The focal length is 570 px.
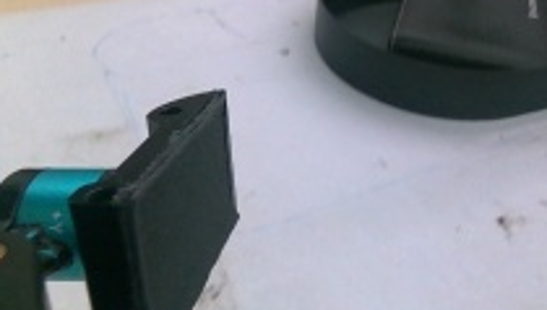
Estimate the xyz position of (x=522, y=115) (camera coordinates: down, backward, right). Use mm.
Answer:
(-20, -277, 129)

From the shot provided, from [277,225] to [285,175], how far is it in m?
0.028

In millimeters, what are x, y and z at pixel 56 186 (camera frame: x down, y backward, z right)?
(4, -84, -29)

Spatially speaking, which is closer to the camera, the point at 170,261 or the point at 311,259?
the point at 170,261

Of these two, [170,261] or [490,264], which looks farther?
[490,264]

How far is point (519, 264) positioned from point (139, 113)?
181 mm

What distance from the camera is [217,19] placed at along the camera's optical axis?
0.346 meters

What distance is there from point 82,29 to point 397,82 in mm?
180

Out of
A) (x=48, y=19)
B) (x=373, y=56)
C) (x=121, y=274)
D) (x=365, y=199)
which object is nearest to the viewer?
(x=121, y=274)

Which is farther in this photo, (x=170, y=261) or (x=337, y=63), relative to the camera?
(x=337, y=63)

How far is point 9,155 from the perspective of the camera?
25.7 centimetres

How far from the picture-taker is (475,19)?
32.0 centimetres

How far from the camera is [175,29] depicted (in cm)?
33.6

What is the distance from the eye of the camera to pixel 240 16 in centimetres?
35.1

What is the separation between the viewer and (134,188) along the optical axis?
7.4 centimetres

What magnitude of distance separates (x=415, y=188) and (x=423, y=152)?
25 mm

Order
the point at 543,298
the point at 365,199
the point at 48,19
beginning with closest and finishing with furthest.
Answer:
the point at 543,298
the point at 365,199
the point at 48,19

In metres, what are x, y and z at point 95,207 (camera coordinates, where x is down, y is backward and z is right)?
(0.006, -0.072, -0.020)

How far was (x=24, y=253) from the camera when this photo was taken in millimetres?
68

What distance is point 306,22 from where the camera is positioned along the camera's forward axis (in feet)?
1.138

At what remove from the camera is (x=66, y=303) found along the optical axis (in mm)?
202

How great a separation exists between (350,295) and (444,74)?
0.383 feet
